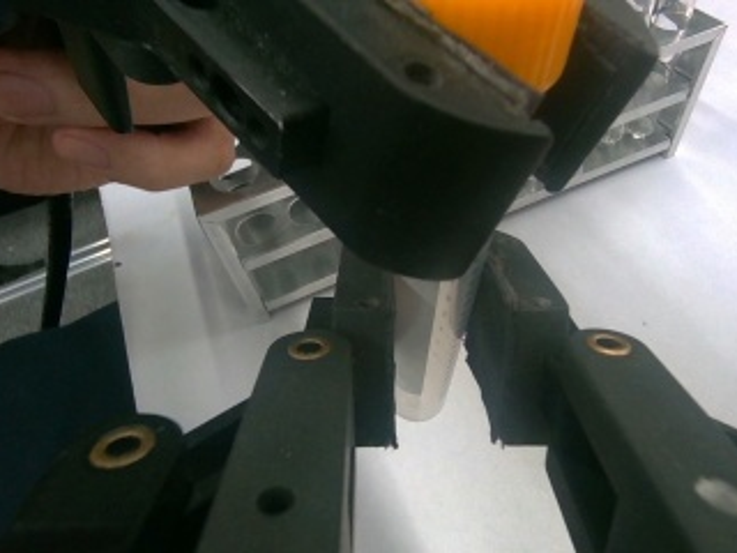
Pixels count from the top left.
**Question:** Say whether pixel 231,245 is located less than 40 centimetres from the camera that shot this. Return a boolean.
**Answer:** true

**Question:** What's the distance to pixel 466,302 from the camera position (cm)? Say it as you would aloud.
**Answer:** nine centimetres

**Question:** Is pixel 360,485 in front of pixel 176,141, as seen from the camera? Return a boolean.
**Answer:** false

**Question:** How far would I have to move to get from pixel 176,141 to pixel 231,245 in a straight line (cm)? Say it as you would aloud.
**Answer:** six centimetres

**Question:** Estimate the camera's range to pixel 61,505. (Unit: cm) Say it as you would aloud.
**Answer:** five centimetres

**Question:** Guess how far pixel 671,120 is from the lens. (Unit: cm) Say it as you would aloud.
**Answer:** twenty-five centimetres

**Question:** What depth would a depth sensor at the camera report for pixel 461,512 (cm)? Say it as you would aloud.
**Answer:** eighteen centimetres

